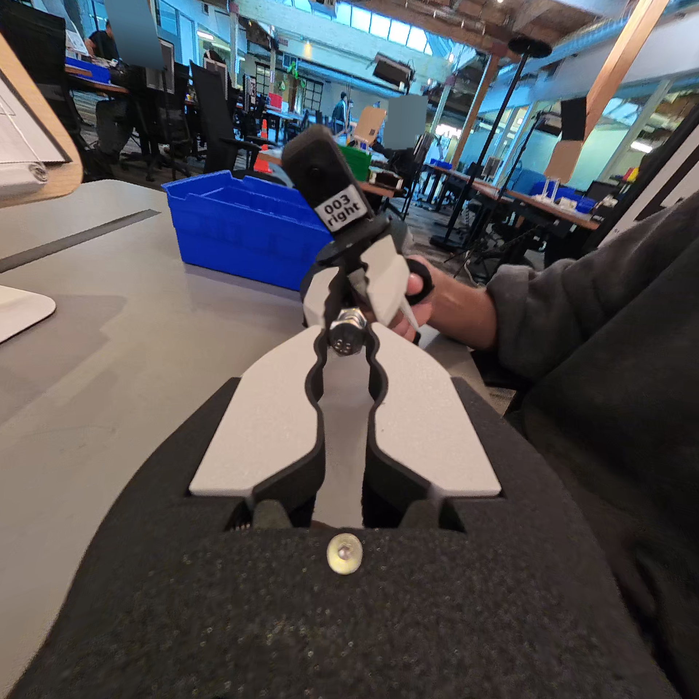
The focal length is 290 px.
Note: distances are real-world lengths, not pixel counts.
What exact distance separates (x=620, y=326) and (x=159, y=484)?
41.6cm

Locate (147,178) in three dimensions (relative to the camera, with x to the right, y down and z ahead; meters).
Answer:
(-2.062, -1.742, 2.995)

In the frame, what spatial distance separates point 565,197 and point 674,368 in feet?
9.277

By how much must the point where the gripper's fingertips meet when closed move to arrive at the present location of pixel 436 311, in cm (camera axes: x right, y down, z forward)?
(11.8, -4.2, 25.2)

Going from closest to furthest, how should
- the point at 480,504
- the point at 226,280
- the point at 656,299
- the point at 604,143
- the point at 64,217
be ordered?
the point at 480,504 < the point at 656,299 < the point at 226,280 < the point at 64,217 < the point at 604,143

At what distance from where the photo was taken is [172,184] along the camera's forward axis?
38.5cm

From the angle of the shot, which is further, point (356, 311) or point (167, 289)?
point (167, 289)

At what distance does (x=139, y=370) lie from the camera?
0.869 ft

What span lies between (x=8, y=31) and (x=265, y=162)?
2261 mm

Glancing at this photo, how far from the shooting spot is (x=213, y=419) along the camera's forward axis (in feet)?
0.259

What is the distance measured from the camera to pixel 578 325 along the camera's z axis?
380mm

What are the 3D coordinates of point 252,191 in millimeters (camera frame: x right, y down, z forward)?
(-182, -297, 553)

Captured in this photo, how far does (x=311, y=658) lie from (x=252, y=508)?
0.029 meters

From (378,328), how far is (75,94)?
6066mm

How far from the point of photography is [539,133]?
354.8cm

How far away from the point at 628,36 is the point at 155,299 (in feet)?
15.501

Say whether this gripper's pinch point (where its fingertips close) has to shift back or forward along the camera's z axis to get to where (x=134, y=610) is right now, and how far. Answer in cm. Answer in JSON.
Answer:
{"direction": "back", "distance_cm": 10.0}

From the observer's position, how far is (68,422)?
21.4 cm

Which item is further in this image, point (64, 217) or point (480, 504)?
point (64, 217)

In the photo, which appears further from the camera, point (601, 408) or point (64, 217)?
point (64, 217)

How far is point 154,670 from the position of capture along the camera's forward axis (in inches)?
1.49

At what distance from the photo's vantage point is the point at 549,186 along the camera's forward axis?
7.248 ft

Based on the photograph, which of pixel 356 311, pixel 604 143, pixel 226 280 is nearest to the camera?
pixel 356 311

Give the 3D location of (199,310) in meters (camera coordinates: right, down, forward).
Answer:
(-0.184, -0.047, 0.358)

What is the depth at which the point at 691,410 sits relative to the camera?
0.241 metres

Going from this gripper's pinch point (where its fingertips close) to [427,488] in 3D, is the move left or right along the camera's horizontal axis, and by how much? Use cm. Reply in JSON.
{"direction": "right", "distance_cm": 1.8}

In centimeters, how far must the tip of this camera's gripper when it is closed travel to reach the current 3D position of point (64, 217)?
58.1
